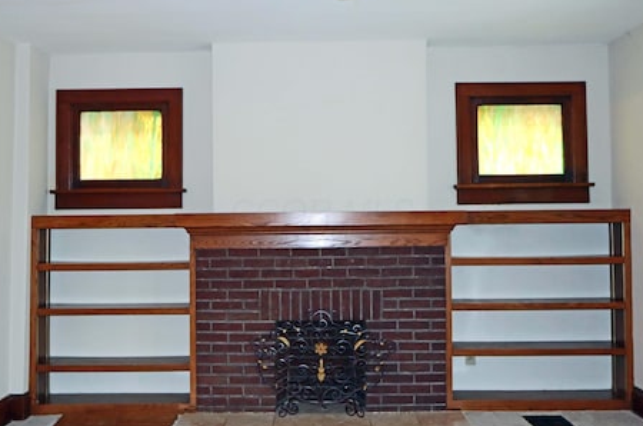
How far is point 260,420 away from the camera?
4163 mm

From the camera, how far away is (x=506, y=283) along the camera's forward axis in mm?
4638

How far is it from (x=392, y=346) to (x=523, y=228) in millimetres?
1283

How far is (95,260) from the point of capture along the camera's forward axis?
4696mm

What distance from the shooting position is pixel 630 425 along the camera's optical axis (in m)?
4.01

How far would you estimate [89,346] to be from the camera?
467 cm

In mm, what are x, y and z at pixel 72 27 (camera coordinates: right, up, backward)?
(-1547, 1149, -4021)

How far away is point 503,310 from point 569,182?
1.05m

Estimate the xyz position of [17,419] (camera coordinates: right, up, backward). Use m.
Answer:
(-2.00, -1.36, -4.27)

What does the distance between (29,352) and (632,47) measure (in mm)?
4491

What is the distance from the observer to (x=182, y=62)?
470 centimetres

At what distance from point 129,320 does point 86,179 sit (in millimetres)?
1071

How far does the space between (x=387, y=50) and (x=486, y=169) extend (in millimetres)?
1100

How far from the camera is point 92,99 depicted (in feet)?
15.4

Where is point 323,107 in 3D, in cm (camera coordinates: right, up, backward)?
(1, 71, -438)

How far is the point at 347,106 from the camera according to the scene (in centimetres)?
438

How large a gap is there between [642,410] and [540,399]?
2.03 ft

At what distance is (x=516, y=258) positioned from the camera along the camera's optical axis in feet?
14.2
